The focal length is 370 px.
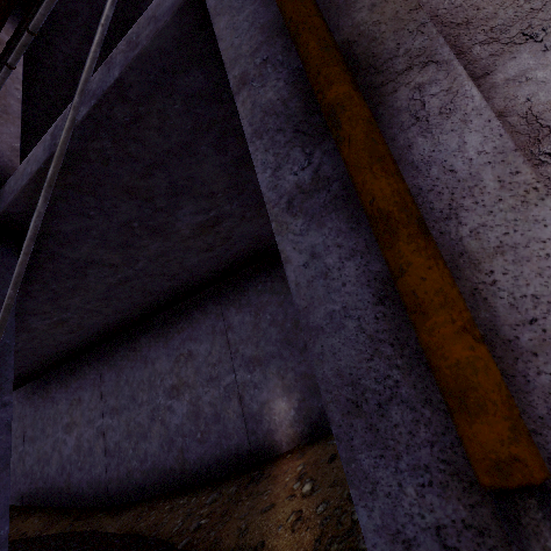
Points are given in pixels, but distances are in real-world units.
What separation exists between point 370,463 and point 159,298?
20.8 ft

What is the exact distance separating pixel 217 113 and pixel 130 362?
649 cm

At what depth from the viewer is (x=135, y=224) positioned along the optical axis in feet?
14.1

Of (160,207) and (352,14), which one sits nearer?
(352,14)

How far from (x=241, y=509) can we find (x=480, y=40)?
4891mm

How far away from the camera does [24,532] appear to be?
779cm

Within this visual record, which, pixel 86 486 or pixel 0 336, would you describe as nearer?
pixel 0 336

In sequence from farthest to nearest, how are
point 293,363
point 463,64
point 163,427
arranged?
point 163,427 > point 293,363 > point 463,64

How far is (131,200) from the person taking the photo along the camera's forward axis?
382 centimetres

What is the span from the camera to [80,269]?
194 inches

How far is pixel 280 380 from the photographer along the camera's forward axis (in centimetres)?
585

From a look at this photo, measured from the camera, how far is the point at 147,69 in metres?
2.47

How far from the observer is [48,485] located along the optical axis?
358 inches

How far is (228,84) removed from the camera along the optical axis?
2802mm

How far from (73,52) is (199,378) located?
619cm

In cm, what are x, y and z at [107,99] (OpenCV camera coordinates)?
(-127, -133, 260)

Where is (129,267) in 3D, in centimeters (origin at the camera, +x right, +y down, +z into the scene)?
(-217, -12, 530)

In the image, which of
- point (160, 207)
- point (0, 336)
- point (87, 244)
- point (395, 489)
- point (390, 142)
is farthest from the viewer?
point (87, 244)

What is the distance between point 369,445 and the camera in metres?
0.90

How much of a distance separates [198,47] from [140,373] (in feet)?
22.5

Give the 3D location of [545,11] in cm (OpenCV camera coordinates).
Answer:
(66, -66, 95)

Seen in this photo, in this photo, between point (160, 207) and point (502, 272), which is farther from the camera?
point (160, 207)

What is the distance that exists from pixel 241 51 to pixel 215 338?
5.81m
